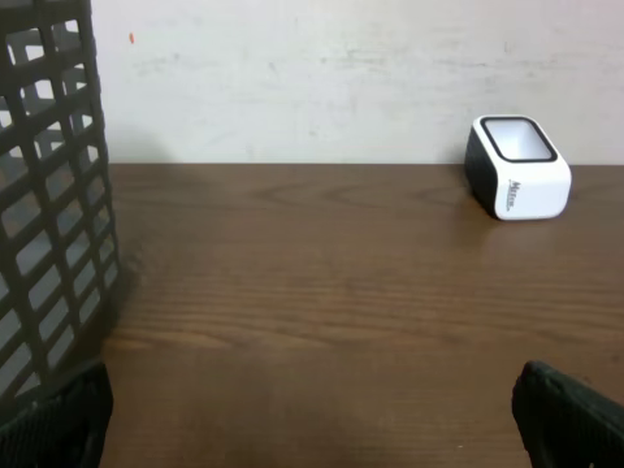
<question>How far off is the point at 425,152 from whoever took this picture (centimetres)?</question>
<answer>Depth: 59.2 centimetres.</answer>
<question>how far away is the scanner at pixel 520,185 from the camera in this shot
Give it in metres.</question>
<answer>Somewhere near 0.449 metres.</answer>
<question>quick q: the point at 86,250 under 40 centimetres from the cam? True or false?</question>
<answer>True</answer>
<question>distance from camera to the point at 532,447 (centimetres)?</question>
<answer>I'd say 8.8 centimetres.</answer>
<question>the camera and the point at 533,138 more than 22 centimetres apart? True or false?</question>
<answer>True</answer>
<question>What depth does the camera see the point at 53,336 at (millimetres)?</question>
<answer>The depth is 241 millimetres.</answer>
